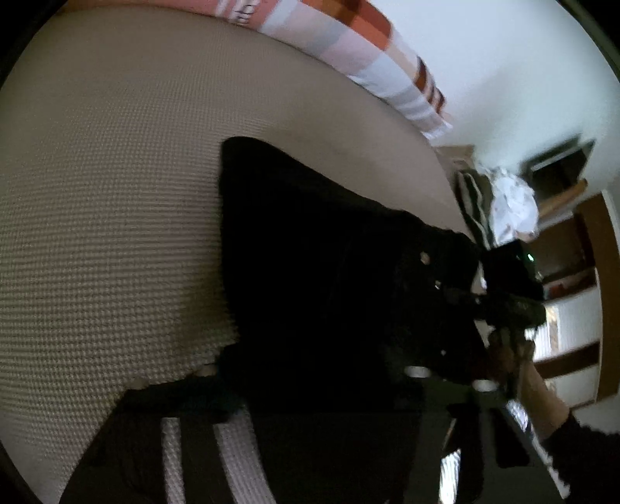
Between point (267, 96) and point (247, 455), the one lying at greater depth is point (267, 96).
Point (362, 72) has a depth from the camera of 327mm.
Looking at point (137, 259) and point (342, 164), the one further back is point (342, 164).
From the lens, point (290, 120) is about 202mm away.
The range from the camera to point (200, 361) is 102mm.
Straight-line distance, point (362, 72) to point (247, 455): 525mm.
